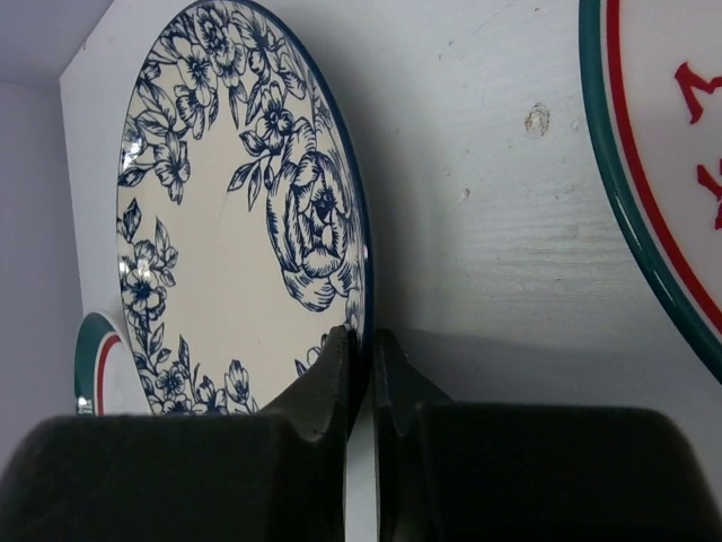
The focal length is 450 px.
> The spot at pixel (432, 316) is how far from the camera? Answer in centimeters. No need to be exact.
13 cm
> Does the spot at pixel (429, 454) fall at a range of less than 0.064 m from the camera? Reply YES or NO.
YES
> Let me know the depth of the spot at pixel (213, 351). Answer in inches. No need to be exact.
9 in
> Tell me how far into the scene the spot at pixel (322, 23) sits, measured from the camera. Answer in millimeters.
158 mm
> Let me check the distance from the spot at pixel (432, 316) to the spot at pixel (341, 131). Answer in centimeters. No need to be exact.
6 cm
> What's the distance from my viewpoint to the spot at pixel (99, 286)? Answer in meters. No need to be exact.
0.36 m
